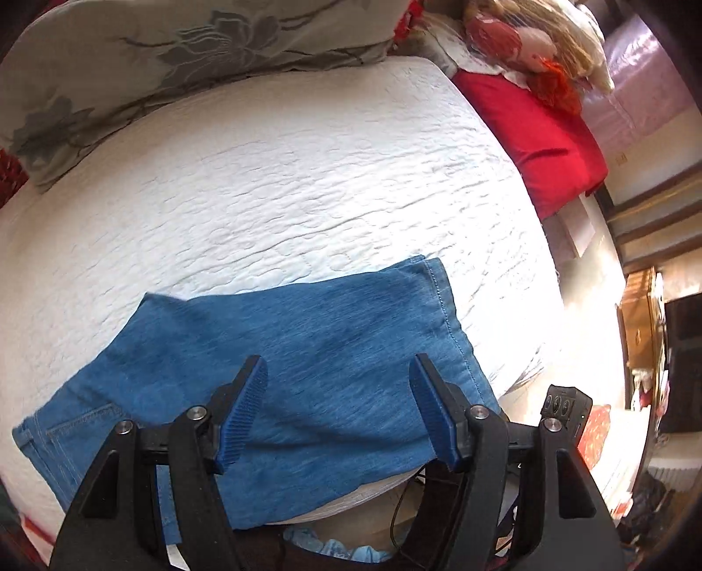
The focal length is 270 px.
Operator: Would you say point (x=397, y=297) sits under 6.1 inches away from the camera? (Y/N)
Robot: N
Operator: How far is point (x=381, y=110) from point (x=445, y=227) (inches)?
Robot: 7.8
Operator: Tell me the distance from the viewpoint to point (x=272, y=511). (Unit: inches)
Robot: 8.1
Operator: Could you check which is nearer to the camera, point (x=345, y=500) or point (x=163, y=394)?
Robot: point (x=163, y=394)
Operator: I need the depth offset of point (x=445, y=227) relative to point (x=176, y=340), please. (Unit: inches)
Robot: 4.5
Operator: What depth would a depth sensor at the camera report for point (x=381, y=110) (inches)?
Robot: 13.1
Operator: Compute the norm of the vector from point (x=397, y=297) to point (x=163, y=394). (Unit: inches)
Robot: 9.4
